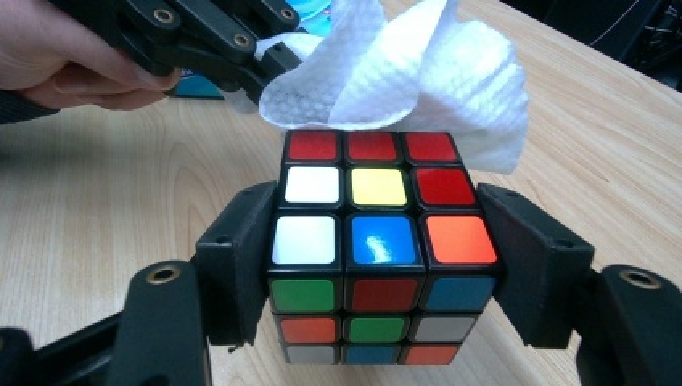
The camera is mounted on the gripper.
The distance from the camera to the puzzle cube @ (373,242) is 7.5 cm.
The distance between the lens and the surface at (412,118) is 11.3 cm.
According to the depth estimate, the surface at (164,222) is 21.3 cm from the camera.
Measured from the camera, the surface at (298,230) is 7.6 cm away.
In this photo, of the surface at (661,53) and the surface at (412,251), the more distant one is the surface at (661,53).
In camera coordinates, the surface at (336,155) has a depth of 10.1 cm.
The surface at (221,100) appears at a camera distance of 30.3 cm.
